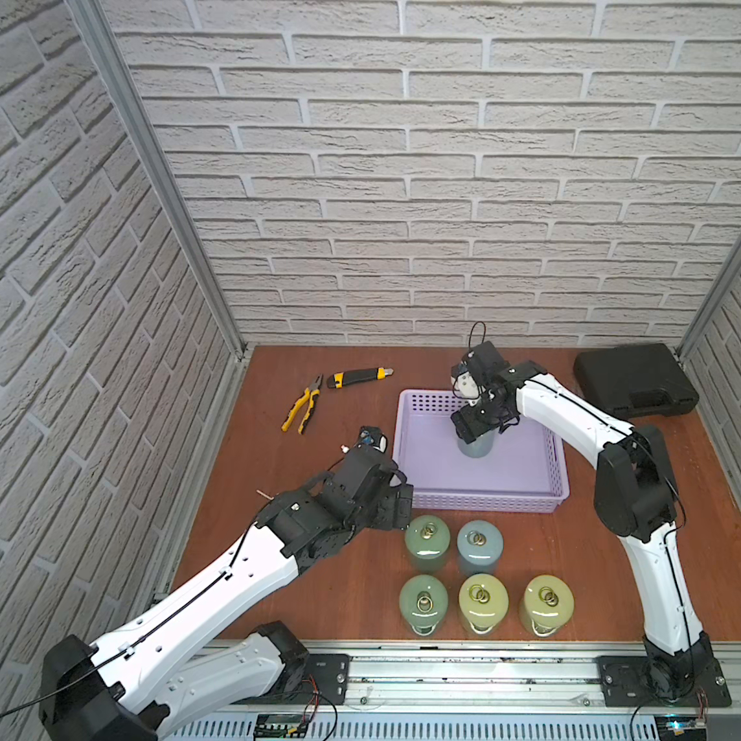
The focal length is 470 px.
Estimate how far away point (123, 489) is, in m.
0.821
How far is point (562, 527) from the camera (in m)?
0.922
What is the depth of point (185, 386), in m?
1.020
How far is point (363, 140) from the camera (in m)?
0.866
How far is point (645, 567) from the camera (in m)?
0.619
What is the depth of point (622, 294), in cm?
114.1
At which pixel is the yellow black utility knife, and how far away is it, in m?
(334, 381), 1.138 m
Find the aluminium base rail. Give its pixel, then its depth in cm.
(388, 700), 74.7 cm
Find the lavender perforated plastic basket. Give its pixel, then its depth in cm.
(528, 467), 100.6 cm
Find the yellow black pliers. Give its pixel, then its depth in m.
(308, 396), 1.104 m
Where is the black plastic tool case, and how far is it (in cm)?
(645, 379), 110.0 cm
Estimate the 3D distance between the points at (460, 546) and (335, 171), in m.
0.741
